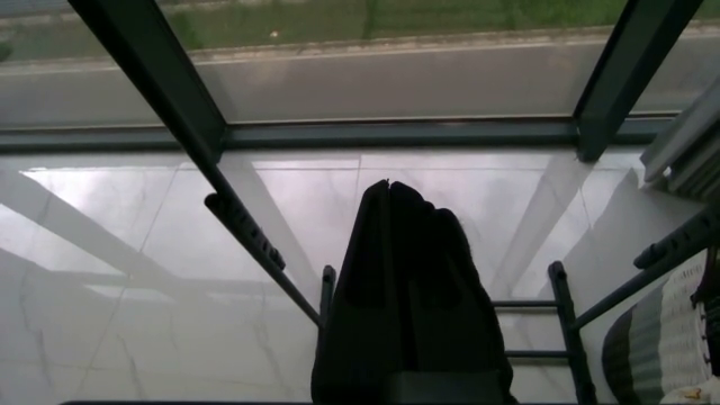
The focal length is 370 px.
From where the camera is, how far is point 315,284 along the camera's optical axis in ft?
3.976

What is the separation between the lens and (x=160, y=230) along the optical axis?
1.389 meters

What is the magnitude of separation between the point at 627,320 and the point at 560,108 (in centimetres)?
76.3

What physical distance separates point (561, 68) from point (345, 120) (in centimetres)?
77.9

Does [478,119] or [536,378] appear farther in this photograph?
[478,119]

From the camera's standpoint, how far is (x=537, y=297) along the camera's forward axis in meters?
1.101

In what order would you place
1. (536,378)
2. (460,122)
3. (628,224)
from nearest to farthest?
(536,378) < (628,224) < (460,122)

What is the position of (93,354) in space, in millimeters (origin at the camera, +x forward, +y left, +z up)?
(1153, 827, -479)

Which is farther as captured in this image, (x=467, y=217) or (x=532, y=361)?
(x=467, y=217)

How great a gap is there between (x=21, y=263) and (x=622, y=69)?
2.158 metres

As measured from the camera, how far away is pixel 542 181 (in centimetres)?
129.5

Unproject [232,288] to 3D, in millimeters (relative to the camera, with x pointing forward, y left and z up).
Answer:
(1231, 414, -285)

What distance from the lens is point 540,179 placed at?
1.298m

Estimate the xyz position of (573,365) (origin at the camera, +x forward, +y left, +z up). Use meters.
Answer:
(0.982, -0.589, -0.437)

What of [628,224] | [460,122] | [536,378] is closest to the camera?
[536,378]

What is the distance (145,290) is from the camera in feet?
4.129

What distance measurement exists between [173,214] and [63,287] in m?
0.439

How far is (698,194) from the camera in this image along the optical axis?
117.1 cm

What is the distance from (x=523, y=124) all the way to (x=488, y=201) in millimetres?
340

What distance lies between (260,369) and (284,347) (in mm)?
91

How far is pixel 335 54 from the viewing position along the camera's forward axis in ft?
4.030

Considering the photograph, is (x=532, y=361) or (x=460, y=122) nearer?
(x=532, y=361)

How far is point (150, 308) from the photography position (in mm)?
1223
